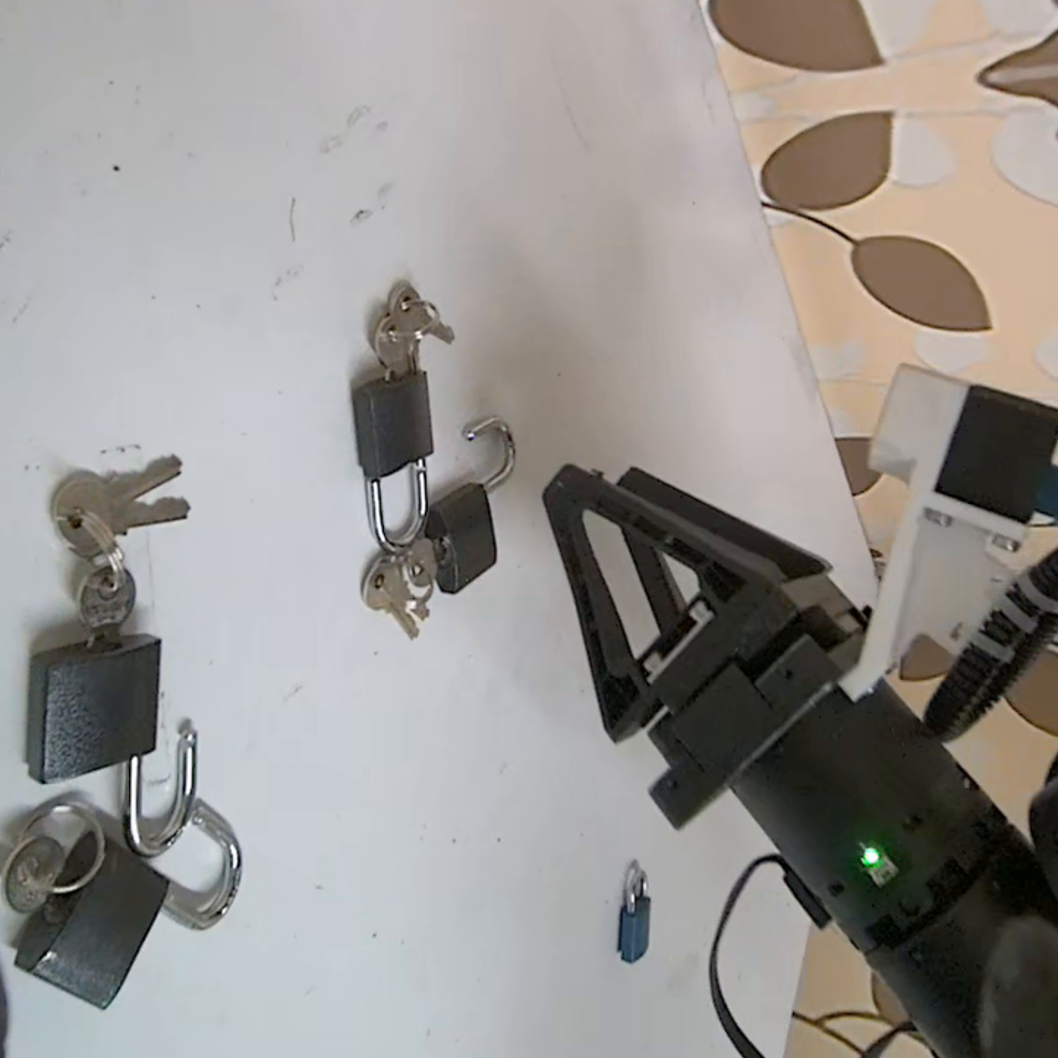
Input: Where the black padlock seen at [97, 682] currently is, that's where the small silver key seen at [409, 321] should go; what's the move in the camera's left/right, up/down and forward/back directions? (Unit: mm) Positive means right and down and forward.
Output: (-67, +93, -105)
Input: Is the black padlock under 60 millimeters wide?
Output: yes
